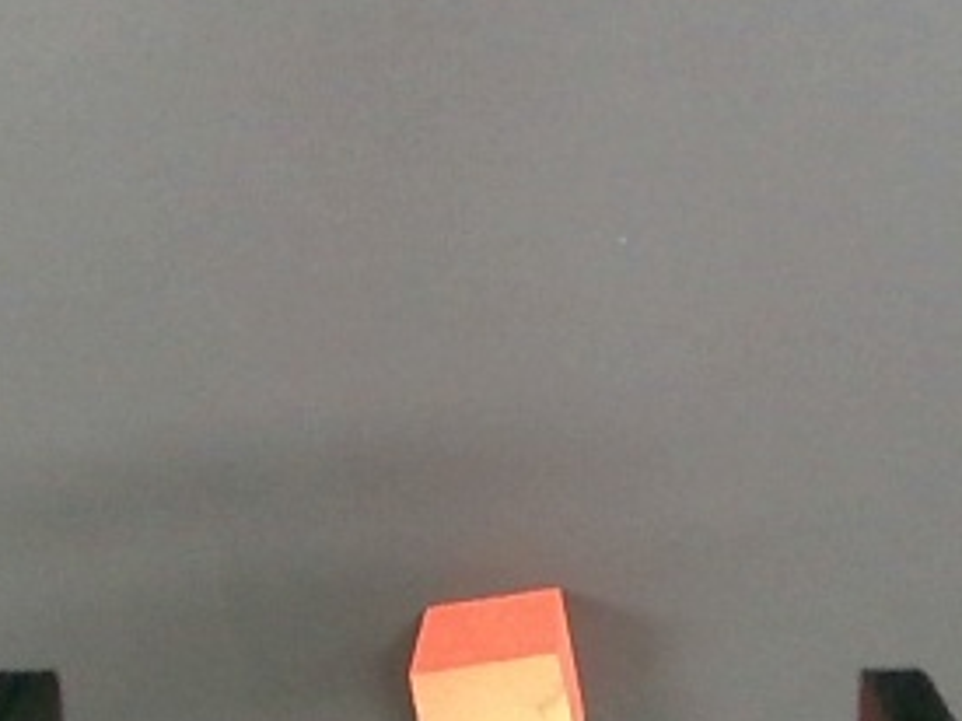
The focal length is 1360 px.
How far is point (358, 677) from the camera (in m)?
0.605
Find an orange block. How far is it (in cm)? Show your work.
Position in the image: (494, 663)
Endpoints: (419, 713), (578, 689)
Span in pixels = sqrt((578 - 419)**2 + (713 - 689)**2) = 161 px
Physical span ~ 6.4 cm
Depth = focal length * physical span / span in pixels = 1360 * 6.4 / 161 = 54.1 cm
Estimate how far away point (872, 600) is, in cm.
58.6
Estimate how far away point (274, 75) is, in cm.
55.8
